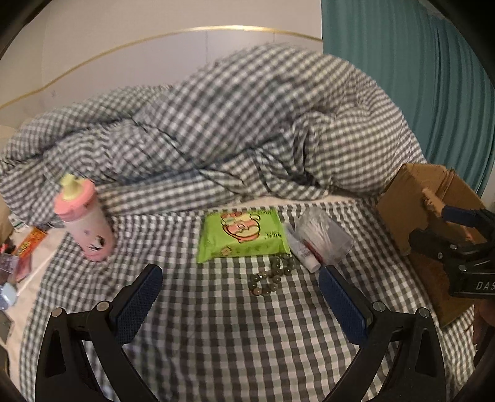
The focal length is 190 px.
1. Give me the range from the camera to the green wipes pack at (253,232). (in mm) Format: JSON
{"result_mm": 287}
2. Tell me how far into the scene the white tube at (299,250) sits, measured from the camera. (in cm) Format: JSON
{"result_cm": 28.7}
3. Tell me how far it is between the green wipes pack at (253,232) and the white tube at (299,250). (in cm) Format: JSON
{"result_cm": 8.0}
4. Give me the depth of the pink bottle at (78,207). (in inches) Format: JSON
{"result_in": 8.2}
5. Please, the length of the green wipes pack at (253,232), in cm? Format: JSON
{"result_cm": 13.1}
